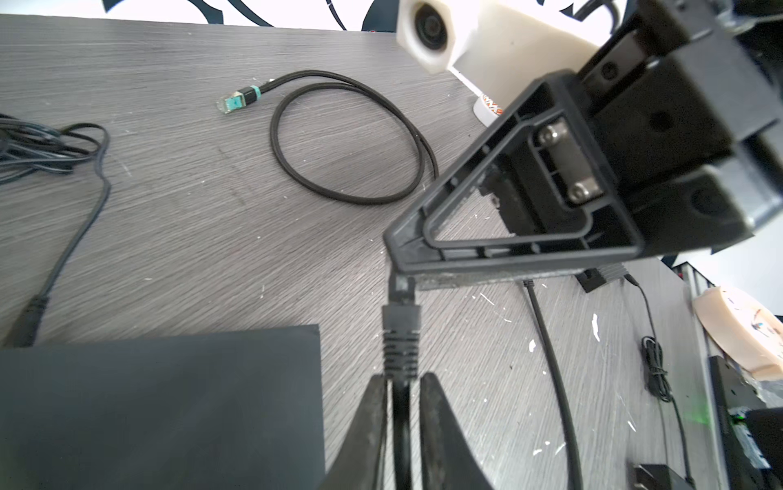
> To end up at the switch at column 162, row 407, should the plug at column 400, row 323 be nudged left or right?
left
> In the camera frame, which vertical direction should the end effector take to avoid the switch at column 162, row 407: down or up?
up
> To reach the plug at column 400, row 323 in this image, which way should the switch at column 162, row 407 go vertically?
up
